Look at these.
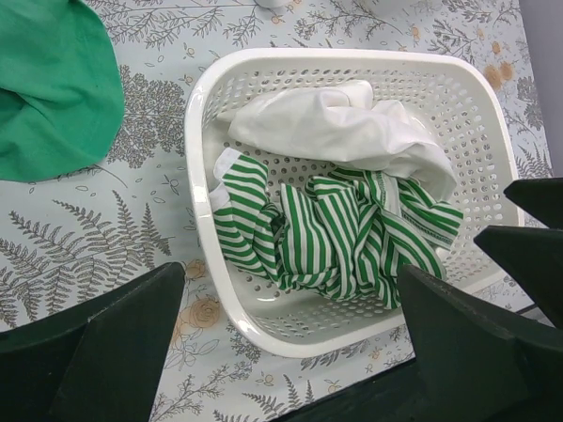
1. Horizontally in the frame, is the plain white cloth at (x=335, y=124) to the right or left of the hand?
right
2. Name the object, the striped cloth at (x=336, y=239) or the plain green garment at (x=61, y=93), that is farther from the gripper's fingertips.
the plain green garment
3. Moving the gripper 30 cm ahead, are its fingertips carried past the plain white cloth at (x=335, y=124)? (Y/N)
Y
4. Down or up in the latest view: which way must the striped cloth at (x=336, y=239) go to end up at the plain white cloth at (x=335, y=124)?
up
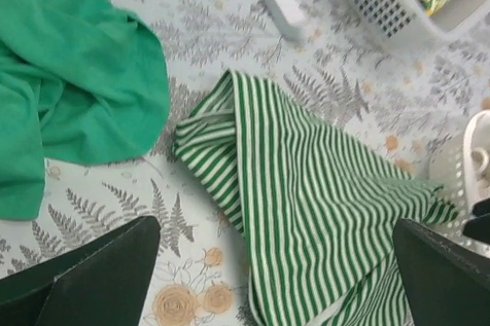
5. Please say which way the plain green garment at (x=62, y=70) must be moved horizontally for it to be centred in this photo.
right
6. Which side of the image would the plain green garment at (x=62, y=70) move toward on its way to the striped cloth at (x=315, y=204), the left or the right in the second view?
right
